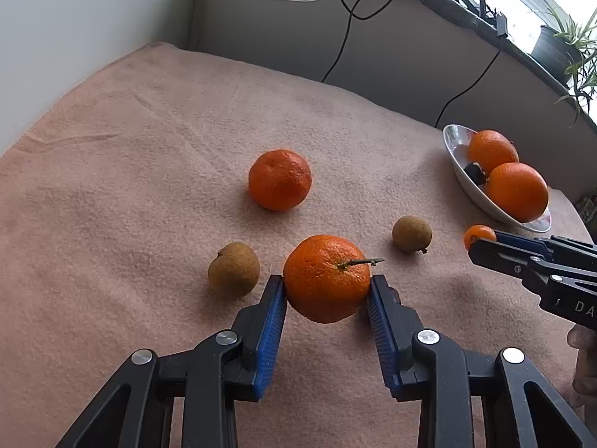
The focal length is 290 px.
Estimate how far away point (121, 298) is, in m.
0.111
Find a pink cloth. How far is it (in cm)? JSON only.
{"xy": [121, 178], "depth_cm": 15.8}
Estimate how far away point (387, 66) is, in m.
0.462
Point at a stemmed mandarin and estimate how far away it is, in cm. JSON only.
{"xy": [327, 284], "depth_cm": 10.3}
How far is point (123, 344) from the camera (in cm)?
9.7
